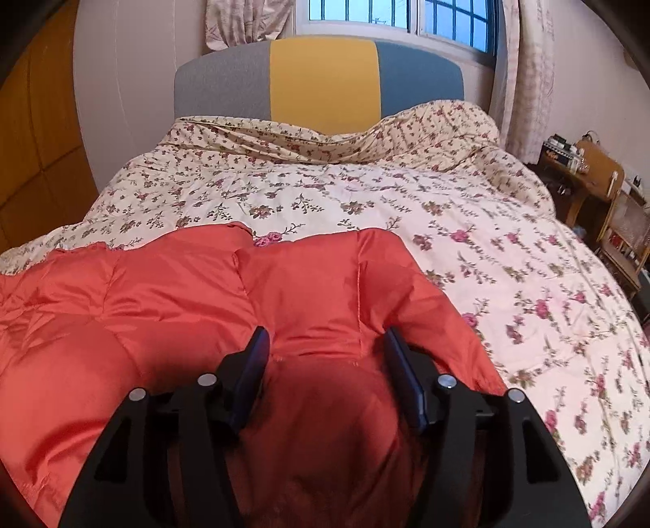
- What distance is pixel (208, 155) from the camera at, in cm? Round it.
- 73 centimeters
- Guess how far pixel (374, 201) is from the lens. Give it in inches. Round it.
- 11 inches
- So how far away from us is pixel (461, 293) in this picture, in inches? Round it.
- 7 inches
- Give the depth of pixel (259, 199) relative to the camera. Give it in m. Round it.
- 0.29 meters
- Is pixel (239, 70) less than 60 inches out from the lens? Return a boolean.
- True
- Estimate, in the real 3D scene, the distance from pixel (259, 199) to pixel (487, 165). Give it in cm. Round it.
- 79 centimeters
